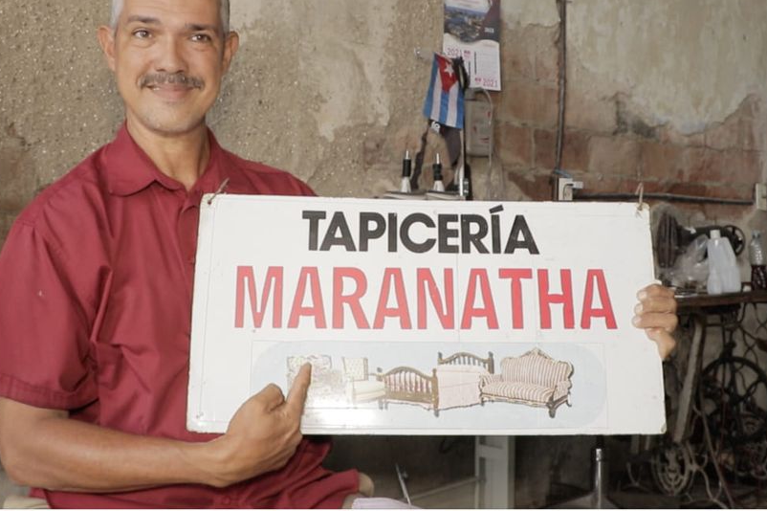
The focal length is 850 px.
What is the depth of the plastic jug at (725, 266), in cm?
354.5
